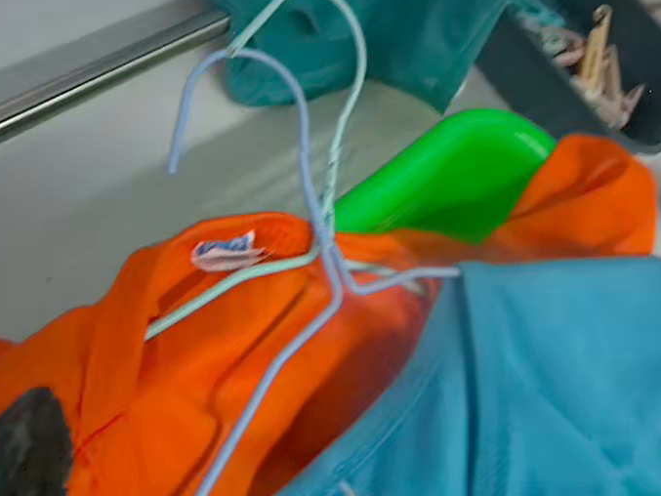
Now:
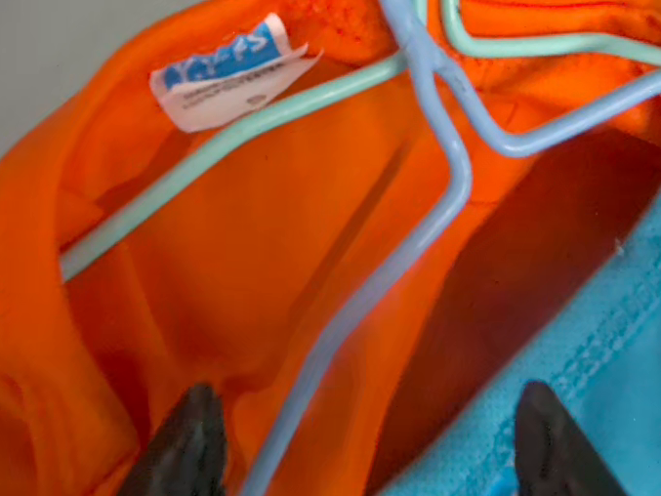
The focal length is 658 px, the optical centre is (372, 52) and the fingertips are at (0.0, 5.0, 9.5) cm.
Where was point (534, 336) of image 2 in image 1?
[354, 422]
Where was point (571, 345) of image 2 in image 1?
[371, 427]
